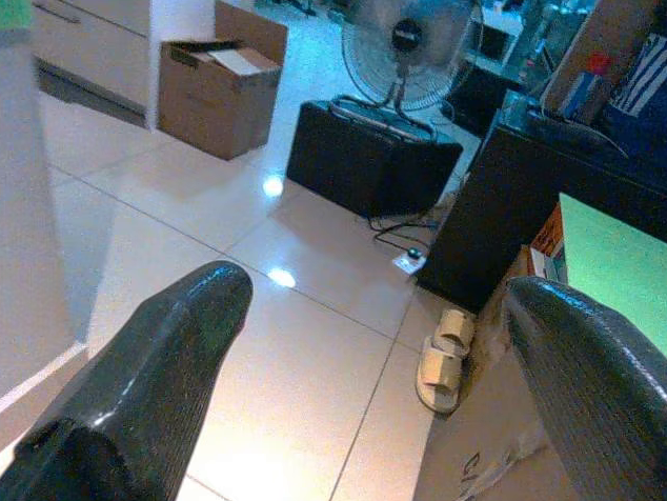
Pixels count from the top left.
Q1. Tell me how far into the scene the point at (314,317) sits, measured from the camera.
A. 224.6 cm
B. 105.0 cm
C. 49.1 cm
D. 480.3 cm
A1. B

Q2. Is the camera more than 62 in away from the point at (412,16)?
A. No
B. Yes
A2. A

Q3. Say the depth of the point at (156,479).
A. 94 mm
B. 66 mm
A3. B

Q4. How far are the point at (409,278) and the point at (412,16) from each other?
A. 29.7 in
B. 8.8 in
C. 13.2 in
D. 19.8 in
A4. A

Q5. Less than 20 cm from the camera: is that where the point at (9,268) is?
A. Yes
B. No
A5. B

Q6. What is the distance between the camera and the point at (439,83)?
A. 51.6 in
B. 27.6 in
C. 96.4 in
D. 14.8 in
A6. A

